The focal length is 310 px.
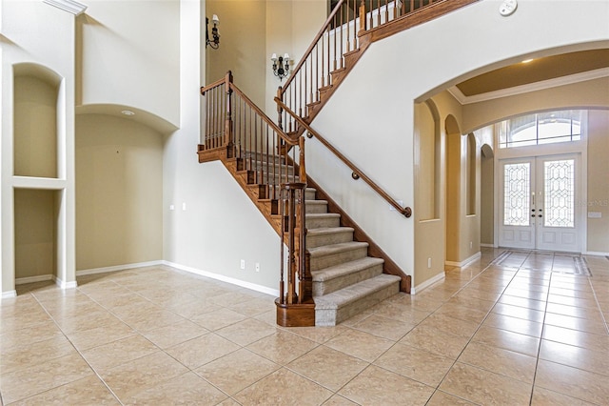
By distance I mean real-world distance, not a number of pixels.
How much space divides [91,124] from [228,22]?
3.19 m

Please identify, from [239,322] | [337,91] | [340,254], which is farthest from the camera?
[337,91]

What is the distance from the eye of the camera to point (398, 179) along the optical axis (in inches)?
153

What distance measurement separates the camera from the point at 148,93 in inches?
197

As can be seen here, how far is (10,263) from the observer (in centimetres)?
373

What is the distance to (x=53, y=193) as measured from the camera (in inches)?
180

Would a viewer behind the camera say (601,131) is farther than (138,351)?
Yes

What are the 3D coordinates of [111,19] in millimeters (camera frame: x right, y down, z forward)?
(-2892, -2749, 4633)

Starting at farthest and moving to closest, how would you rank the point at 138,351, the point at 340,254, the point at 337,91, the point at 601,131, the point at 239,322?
1. the point at 601,131
2. the point at 337,91
3. the point at 340,254
4. the point at 239,322
5. the point at 138,351

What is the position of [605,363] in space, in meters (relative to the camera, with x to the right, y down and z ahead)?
(2.16, 1.15, 2.21)

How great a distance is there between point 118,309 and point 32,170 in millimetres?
2543

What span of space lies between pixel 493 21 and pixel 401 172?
5.89 ft

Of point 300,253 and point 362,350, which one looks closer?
point 362,350

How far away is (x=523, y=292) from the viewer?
13.1 feet

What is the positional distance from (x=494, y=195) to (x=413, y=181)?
6.00m

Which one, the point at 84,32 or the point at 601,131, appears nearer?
the point at 84,32

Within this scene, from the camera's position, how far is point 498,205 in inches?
329

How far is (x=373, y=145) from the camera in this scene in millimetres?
4133

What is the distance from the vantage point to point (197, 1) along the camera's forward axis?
504 cm

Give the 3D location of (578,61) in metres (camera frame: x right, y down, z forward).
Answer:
(3.58, -1.85, 4.04)

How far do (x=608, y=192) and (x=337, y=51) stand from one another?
21.7 ft

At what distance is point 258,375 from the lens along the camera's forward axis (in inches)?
80.7

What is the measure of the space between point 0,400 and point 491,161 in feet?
32.0
